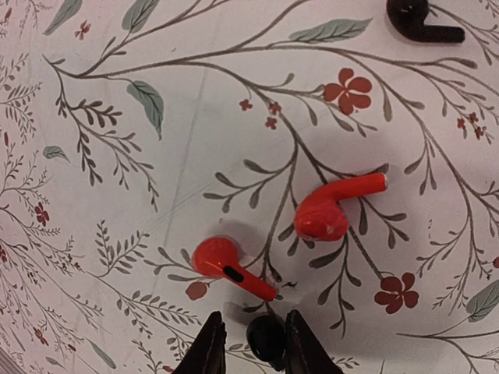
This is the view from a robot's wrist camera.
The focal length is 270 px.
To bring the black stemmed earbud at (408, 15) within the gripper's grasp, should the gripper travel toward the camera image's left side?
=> no
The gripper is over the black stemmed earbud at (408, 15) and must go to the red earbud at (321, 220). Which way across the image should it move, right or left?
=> left
